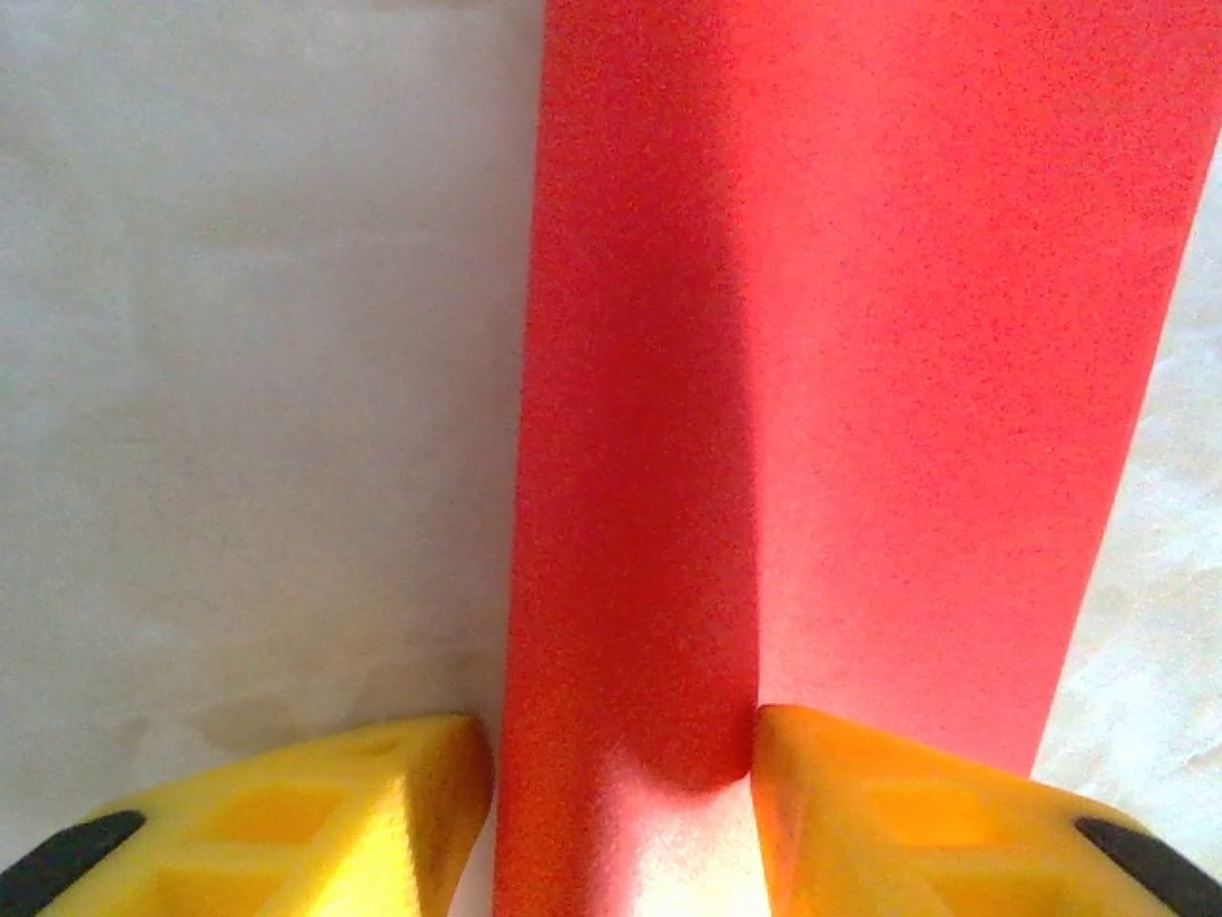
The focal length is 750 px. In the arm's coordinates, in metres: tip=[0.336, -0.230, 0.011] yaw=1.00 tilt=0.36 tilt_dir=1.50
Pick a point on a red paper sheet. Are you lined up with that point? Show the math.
Red paper sheet: at (860, 247)
Going straight down, the gripper lands at: (604, 739)
Gap right in the picture ≈ 0.027 m
Gap up in the picture ≈ 0.059 m
Picture right, in the arm's axes = (cos(yaw), sin(yaw)) = (cos(1.00), sin(1.00)) = (0.540, 0.841)
Picture up, in the arm's axes = (-sin(yaw), cos(yaw)) = (-0.841, 0.540)
Move = gap right * picture right + gap up * picture up = 0.027 * (0.540, 0.841) + 0.059 * (-0.841, 0.540) = (-0.035, 0.055) m
Target = tip + move = (0.336, -0.230) + (-0.035, 0.055) = (0.301, -0.175) m
Length of the move = sqrt((-0.035)^2 + 0.055^2) = 0.065 m
Lined up (within 0.02 m)? 0.065 >= 0.02, so no
